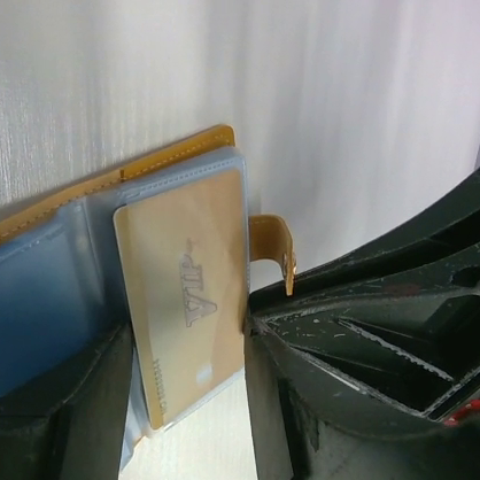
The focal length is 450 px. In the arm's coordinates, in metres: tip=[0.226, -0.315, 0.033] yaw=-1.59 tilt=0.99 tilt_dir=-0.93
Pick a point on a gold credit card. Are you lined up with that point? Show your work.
Gold credit card: pixel (182, 237)
Going straight down, the gripper lands at: (164, 321)
Error right in the picture ≈ 0.007 m
Error up in the picture ≈ 0.028 m
Picture right, in the arm's axes = (cos(yaw), sin(yaw)) = (cos(-1.59), sin(-1.59)) = (-0.019, -1.000)
Picture up, in the arm's axes = (-sin(yaw), cos(yaw)) = (1.000, -0.019)
Move = error right × picture right + error up × picture up = 0.007 × (-0.019, -1.000) + 0.028 × (1.000, -0.019) = (0.028, -0.008) m
Target = tip + move = (0.226, -0.315) + (0.028, -0.008) = (0.254, -0.323) m
Length of the move = √(0.028² + (-0.008)²) = 0.029 m
Lined up (within 0.02 m)? 0.029 ≥ 0.02, so no
